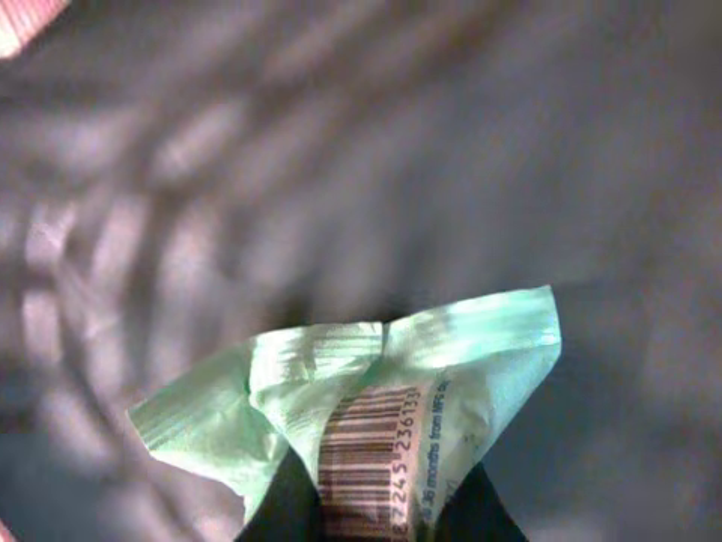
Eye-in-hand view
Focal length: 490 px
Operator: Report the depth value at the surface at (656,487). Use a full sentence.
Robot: The distance between the lens and the surface at (656,487) is 9.9 centimetres.
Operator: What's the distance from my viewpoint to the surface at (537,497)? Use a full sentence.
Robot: The camera sees the surface at (537,497) at a depth of 10.6 centimetres.
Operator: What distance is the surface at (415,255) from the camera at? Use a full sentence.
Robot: The distance between the lens and the surface at (415,255) is 10.0 centimetres.
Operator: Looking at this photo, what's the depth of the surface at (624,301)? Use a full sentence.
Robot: In camera coordinates, the surface at (624,301) has a depth of 9.1 centimetres.
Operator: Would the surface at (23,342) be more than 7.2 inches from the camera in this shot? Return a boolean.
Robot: False
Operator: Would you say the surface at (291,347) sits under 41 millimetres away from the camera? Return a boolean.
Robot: False
